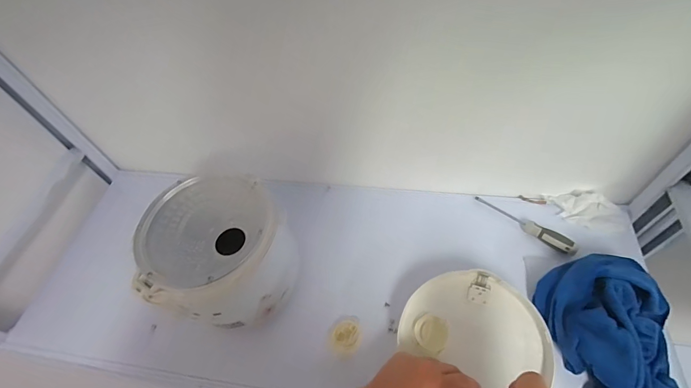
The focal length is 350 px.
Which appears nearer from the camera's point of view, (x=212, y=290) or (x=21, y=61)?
(x=212, y=290)

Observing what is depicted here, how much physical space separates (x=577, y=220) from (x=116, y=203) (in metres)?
1.002

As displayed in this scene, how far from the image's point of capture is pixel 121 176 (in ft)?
2.782

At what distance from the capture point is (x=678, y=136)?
0.518m

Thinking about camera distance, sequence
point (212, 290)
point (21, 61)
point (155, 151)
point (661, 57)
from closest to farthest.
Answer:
point (212, 290) → point (661, 57) → point (21, 61) → point (155, 151)

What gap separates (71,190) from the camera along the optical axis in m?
0.768

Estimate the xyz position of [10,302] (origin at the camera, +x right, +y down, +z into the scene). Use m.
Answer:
(-0.690, 0.223, 0.723)

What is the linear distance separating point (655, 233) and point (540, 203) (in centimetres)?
21.9

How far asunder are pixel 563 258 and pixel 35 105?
3.121 ft

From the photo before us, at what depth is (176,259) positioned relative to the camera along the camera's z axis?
473mm

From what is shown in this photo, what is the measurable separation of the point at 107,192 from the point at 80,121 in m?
0.191

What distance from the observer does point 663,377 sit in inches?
18.28

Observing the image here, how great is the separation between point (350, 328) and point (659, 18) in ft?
2.102

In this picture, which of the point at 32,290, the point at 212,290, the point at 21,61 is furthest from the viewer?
the point at 32,290

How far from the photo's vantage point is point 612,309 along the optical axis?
485 mm

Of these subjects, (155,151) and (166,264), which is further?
(155,151)

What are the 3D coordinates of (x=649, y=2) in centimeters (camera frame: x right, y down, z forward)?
(43.1, -27.2, 48.9)

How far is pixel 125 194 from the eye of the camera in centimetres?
86.2

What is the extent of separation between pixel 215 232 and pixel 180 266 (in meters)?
0.061

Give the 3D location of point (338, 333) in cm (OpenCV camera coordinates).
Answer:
(-1.2, 22.6, 56.4)

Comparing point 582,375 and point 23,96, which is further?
point 23,96

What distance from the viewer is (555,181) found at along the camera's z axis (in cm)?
66.1

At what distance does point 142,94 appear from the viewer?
82.1cm
